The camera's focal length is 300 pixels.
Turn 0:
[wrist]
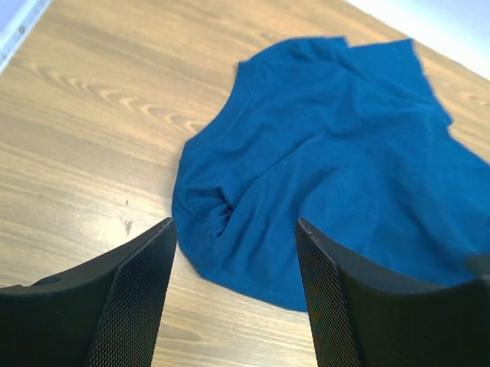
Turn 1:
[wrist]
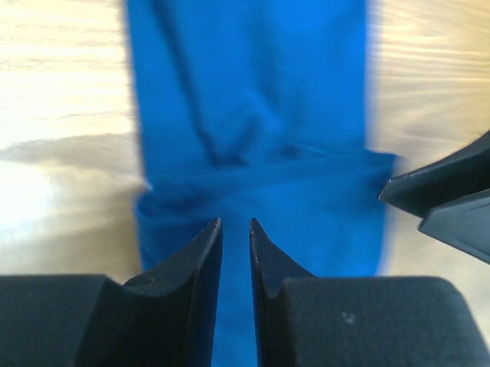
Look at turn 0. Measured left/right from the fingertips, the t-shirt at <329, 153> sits 11.2 centimetres to the right.
